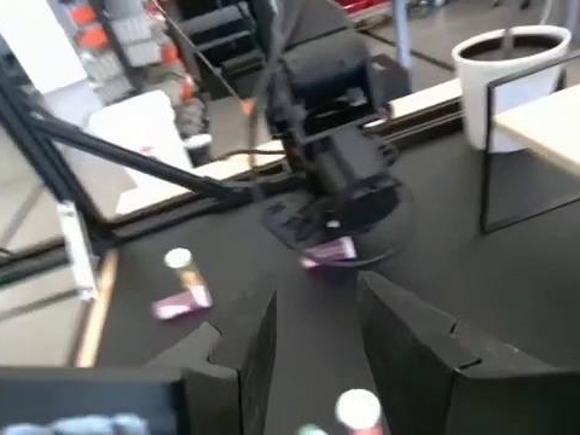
closer to viewer the white-capped bottle @ column 355, row 410 vs the spot at column 521, row 131 = white-capped bottle @ column 355, row 410
depth to the spot at column 175, row 88 (centimetres) = 265.3
shallower of the spot at column 161, row 106 and the spot at column 13, row 338 = spot at column 13, row 338
distance camera to the spot at column 160, row 63 (centimetres) = 272.0
distance from the white-capped bottle @ column 355, row 410 to the spot at column 354, row 187 (centimetres) = 16.7
farther from camera (the spot at column 463, row 290 vs the spot at column 354, row 187) = spot at column 463, row 290
